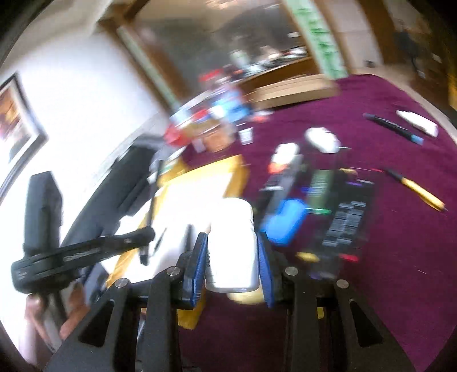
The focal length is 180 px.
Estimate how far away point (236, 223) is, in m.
0.12
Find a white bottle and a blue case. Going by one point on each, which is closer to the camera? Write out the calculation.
White bottle: pixel (233, 245), depth: about 10.5 cm
Blue case: pixel (283, 220), depth: about 22.1 cm
Comparison: 10.5 < 22.1
Closer: white bottle
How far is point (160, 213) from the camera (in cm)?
41.6
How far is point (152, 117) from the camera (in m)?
1.66
